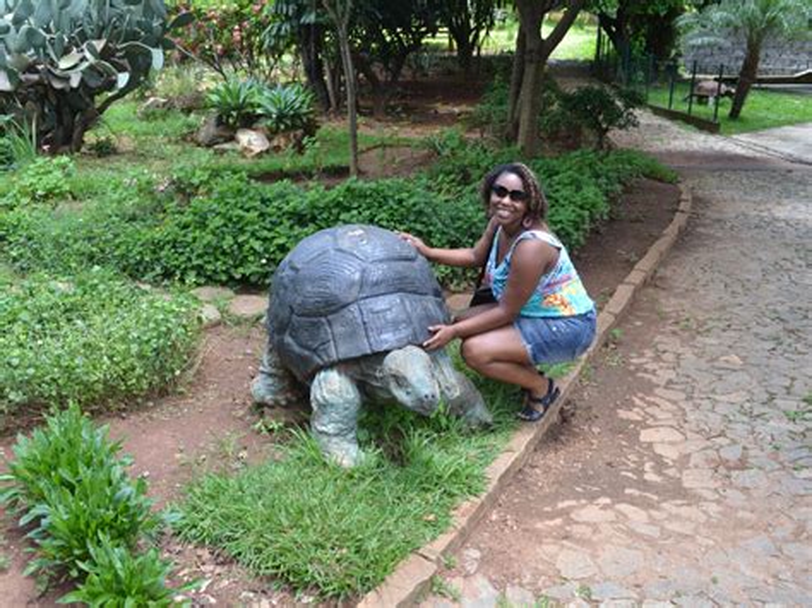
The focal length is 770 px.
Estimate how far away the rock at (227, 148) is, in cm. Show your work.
Edge pixels: (211, 148), (241, 146)
True size ~ 37.3 cm
Apparent size = sqrt((241 - 211)**2 + (148 - 146)**2) = 30 px
Distance = focal length * true size / apparent size = 770 * 37.3 / 30 = 957.4 cm
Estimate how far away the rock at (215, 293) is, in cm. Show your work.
Edge pixels: (192, 293), (234, 293)
True size ~ 28.1 cm
Apparent size = 234 - 192 = 42 px
Distance = focal length * true size / apparent size = 770 * 28.1 / 42 = 515.2 cm
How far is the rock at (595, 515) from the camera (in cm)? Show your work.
Edge pixels: (570, 515), (615, 513)
True size ~ 19.1 cm
Apparent size = sqrt((615 - 570)**2 + (515 - 513)**2) = 45 px
Distance = focal length * true size / apparent size = 770 * 19.1 / 45 = 326.8 cm
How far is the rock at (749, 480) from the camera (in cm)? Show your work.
Edge pixels: (732, 480), (766, 477)
True size ~ 15.8 cm
Apparent size = sqrt((766 - 732)**2 + (480 - 477)**2) = 34 px
Distance = focal length * true size / apparent size = 770 * 15.8 / 34 = 357.8 cm
